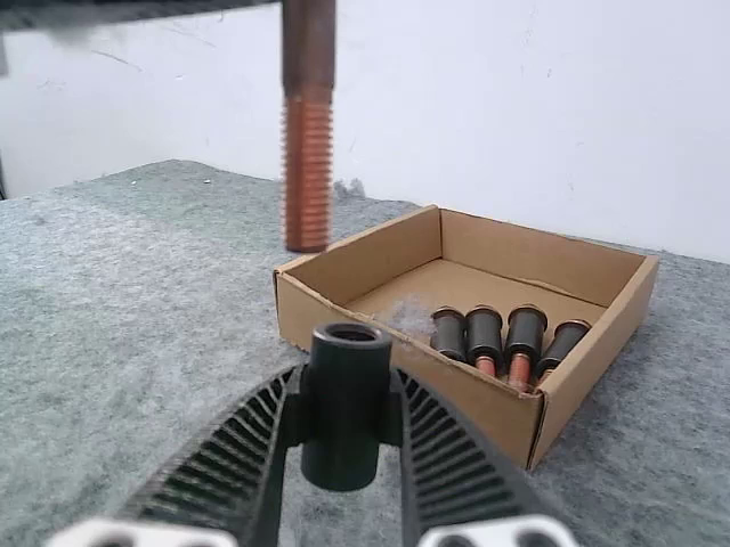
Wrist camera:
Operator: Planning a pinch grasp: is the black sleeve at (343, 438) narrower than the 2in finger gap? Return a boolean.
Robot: true
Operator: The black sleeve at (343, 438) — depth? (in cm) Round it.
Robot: ~12cm
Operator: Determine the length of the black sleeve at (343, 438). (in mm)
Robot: ~39mm
